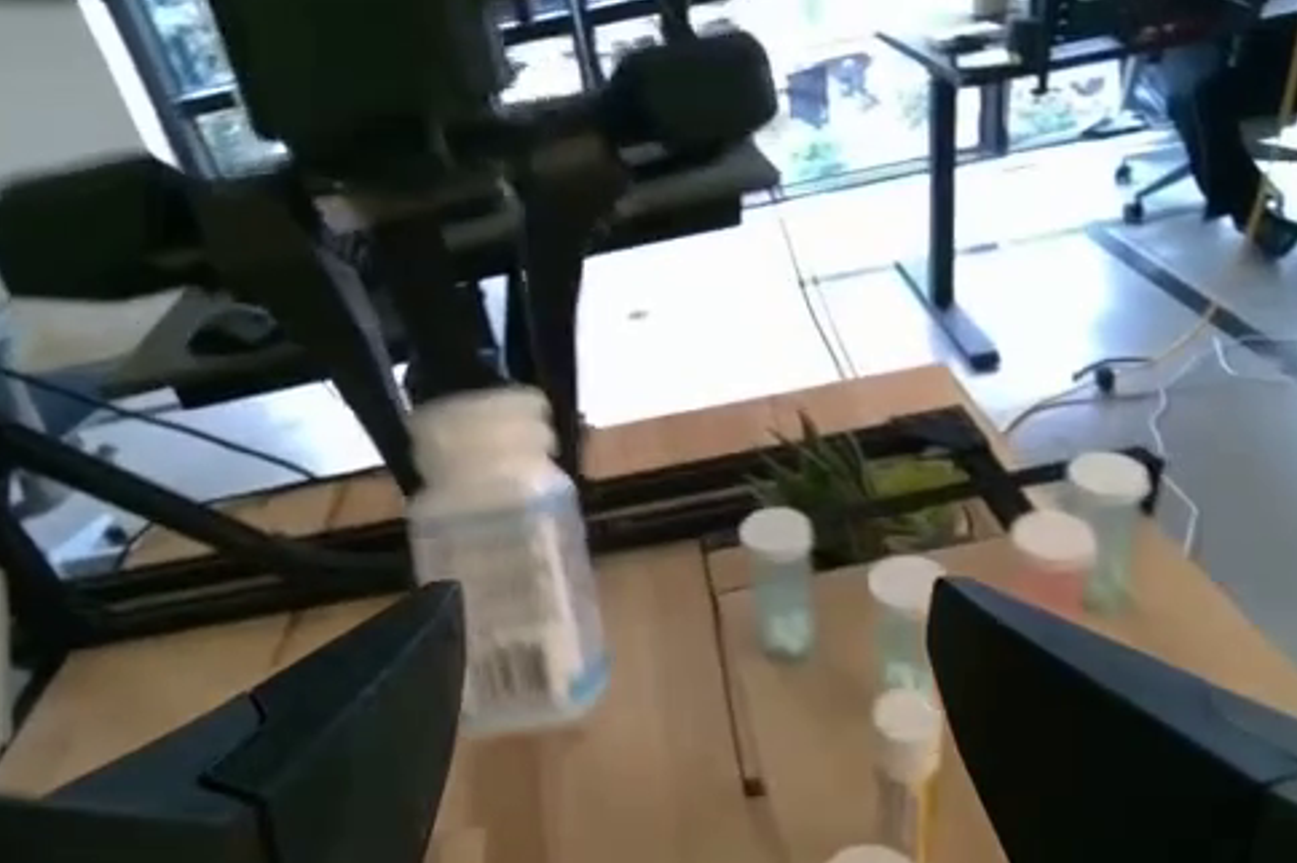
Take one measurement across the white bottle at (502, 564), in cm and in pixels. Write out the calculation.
Real size ≈ 8.4 cm
Edge pixels: (468, 392), (535, 728)
Size in pixels = √((535 - 468)² + (728 - 392)²) = 343 px
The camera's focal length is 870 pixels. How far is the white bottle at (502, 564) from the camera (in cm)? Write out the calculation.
Depth = focal length × real size / size in pixels = 870 × 8.4 / 343 = 21.3 cm
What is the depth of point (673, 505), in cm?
67.7
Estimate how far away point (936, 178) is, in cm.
248.5
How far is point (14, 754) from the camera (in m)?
0.599
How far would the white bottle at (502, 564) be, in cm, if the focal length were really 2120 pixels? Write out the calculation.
Depth = focal length × real size / size in pixels = 2120 × 8.4 / 343 = 51.9 cm
